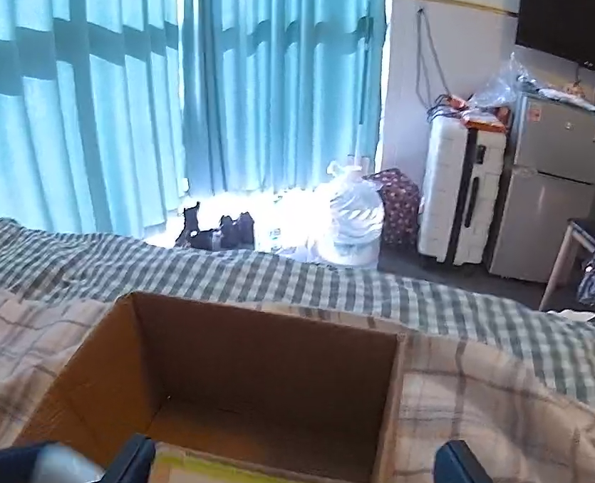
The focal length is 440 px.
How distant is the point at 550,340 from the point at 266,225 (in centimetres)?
172.3

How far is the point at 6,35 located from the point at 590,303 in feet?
5.408

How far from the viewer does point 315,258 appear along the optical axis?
171.8 centimetres

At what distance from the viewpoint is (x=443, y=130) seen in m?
1.572

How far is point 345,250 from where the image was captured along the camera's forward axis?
1.590m

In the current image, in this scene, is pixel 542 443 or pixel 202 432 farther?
pixel 202 432

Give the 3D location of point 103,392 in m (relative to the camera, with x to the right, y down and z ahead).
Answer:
(-0.127, 0.094, 0.254)

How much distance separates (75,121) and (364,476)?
1.408 m

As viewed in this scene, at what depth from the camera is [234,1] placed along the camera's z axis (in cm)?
191.7

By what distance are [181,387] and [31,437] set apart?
0.437 feet

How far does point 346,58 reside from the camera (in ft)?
6.519

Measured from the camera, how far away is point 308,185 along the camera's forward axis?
228.1cm

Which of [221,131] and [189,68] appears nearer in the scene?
[189,68]

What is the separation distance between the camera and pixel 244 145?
223.6cm

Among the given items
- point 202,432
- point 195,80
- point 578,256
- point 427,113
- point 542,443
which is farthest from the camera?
point 195,80

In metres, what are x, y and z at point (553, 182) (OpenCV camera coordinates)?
(1.017, -0.279, 1.555)

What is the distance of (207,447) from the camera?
28.6 centimetres

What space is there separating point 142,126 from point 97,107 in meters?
0.287

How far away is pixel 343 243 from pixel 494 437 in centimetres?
132.4

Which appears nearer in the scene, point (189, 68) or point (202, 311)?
point (202, 311)

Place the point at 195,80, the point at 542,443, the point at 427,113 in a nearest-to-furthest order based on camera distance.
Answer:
1. the point at 542,443
2. the point at 427,113
3. the point at 195,80

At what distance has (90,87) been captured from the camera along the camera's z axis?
1.323 meters

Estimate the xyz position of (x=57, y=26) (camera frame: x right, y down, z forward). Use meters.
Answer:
(-0.719, -0.699, 1.096)
